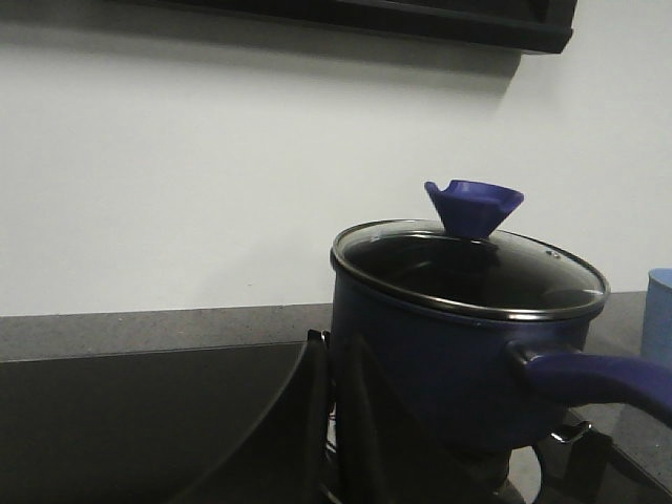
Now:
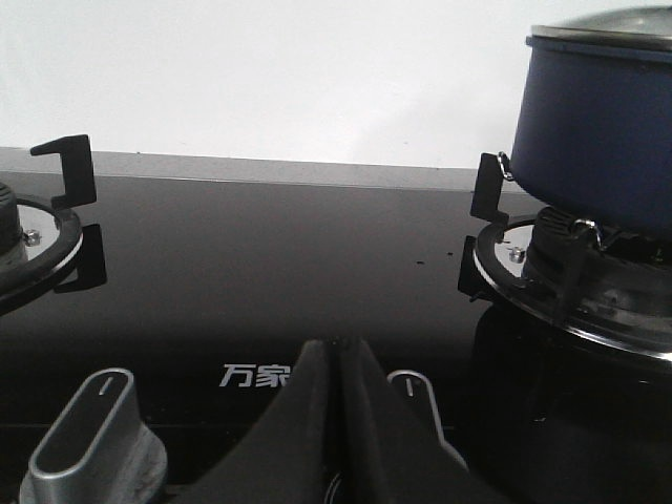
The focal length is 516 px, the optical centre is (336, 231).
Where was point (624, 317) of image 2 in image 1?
out of view
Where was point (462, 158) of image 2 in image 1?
[303, 295]
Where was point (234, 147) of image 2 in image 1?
[64, 303]
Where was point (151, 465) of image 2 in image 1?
out of view
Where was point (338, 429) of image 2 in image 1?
on the gripper
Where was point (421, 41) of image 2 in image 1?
[257, 195]
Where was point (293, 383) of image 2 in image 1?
on the gripper
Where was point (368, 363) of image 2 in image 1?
on the gripper
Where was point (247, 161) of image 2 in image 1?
[79, 318]
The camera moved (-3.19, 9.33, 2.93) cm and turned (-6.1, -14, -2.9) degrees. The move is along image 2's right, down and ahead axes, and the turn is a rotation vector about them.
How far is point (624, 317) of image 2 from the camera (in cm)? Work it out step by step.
In image 1: out of view, so can't triangulate
Depth ≈ 28.2 cm
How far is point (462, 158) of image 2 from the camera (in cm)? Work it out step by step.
In image 1: (303, 295)
Lens distortion: small
With the camera's turn undone = (303, 295) rotated by (6.1, 14, 2.9) degrees = (428, 241)
Shift in y = 241 - 158 = 83 px
Pixels from centre = 241 - 231 = 10 px
Depth = (focal length * move down - pixels from centre * move ahead) / shift = (516 * 9.33 - 10 * 2.93) / 83 = (4814.28 - 29.3) / 83 = 4784.98 / 83 = 57.7 cm
